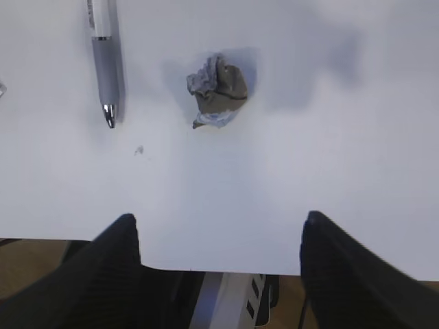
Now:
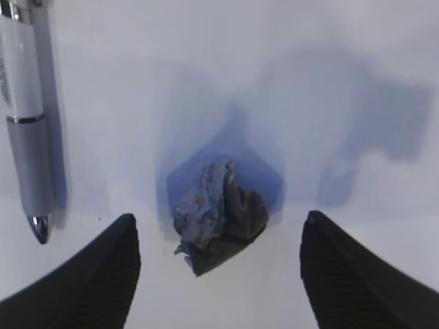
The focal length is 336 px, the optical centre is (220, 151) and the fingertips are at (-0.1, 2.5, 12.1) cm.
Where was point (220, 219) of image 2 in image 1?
[214, 82]
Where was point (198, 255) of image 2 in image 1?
[200, 97]
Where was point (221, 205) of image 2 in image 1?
[214, 76]
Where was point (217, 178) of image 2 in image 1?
[212, 64]
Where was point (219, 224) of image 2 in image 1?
[213, 84]
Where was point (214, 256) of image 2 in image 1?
[209, 98]
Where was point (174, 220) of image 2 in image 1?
[187, 85]
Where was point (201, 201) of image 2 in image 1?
[203, 76]
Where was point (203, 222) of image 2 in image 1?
[203, 82]
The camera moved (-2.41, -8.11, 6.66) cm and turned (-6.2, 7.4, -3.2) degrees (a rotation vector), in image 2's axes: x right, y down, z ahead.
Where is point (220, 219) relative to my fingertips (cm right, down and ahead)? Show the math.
Match in image 1: (214, 82)
Lens distortion: small
Without the rotation = (214, 82) rotated by (6.2, -7.4, 3.2) degrees = (174, 41)
Disparity in y = 41 − 219 = -178 px
Pixels from centre = 41 − 151 = -110 px
Depth = (focal length × move down − pixels from centre × move ahead) / disparity = (336 × (-8.11) − (-110) × 6.66) / (-178) = (-2724.96 − (-732.6)) / (-178) = -1992.36 / (-178) = 11.2 cm
Right of the camera = (x − centre x) × depth / focal length = (220 − 220) × 11.2 / 336 = 0.0 cm
Down from the camera = (y − centre y) × depth / focal length = (219 − 151) × 11.2 / 336 = 2.3 cm
Offset = (right, down, depth) − fingertips = (0.0, 2.3, 11.2) − (-0.1, 2.5, 12.1) = (0.1, -0.2, -0.9) cm
Would the fingertips close on that exact spot? yes
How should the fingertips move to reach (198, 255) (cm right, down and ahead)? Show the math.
Match in image 1: (200, 97)
Lens distortion: small
Without the rotation = (200, 97) rotated by (6.2, -7.4, 3.2) degrees = (159, 55)
Disparity in y = 55 − 255 = -200 px
Pixels from centre = 55 − 151 = -96 px
Depth = (focal length × move down − pixels from centre × move ahead) / disparity = (336 × (-8.11) − (-96) × 6.66) / (-200) = (-2724.96 − (-639.36)) / (-200) = -2085.6 / (-200) = 10.4 cm
Right of the camera = (x − centre x) × depth / focal length = (198 − 220) × 10.4 / 336 = -0.7 cm
Down from the camera = (y − centre y) × depth / focal length = (255 − 151) × 10.4 / 336 = 3.2 cm
Offset = (right, down, depth) − fingertips = (-0.7, 3.2, 10.4) − (-0.1, 2.5, 12.1) = (-0.6, 0.7, -1.7) cm
Would the fingertips close on that exact spot? yes
